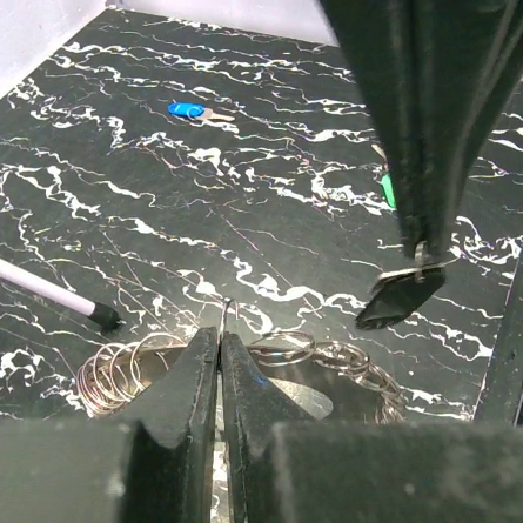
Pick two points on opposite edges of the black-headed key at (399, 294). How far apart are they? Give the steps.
True size ~ 1.8 cm
Endpoints: (380, 274), (414, 310)
Size in pixels = sqrt((414 - 380)**2 + (310 - 274)**2) = 50 px
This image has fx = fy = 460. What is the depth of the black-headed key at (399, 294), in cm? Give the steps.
Depth = focal length * true size / size in pixels = 460 * 1.8 / 50 = 16.6 cm
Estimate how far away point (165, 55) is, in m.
0.68
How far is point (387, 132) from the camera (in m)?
0.12
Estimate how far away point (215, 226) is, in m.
0.49
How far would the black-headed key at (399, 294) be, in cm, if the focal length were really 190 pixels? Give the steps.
Depth = focal length * true size / size in pixels = 190 * 1.8 / 50 = 6.8 cm
